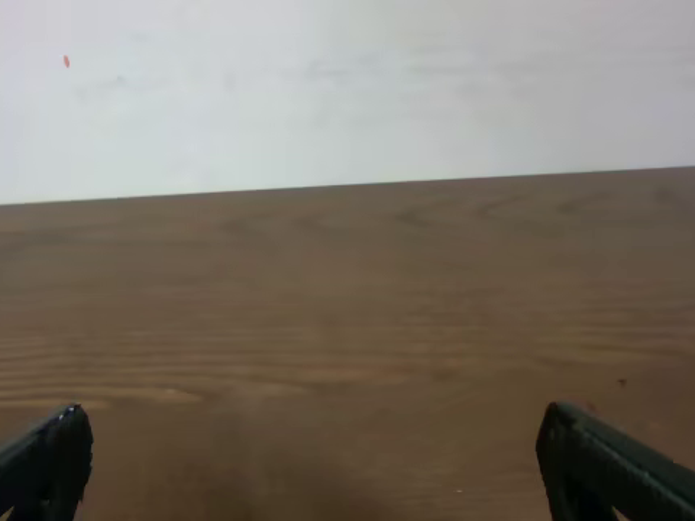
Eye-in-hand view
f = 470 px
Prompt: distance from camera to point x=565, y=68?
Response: Approx. 590 mm.

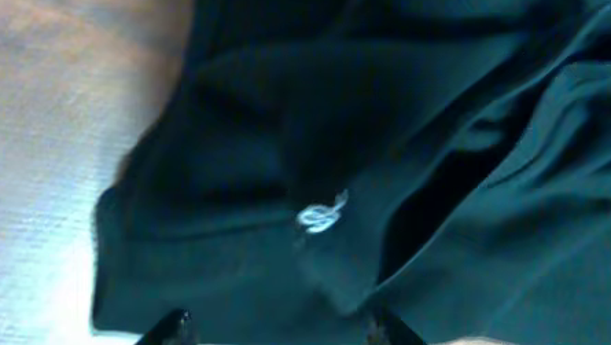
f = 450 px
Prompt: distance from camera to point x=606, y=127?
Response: Approx. 177 mm.

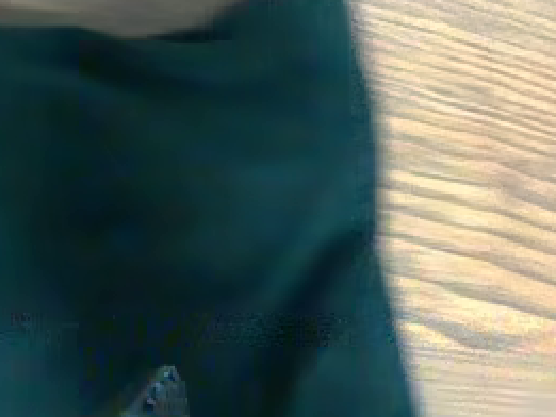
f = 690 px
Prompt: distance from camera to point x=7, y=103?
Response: Approx. 256 mm.

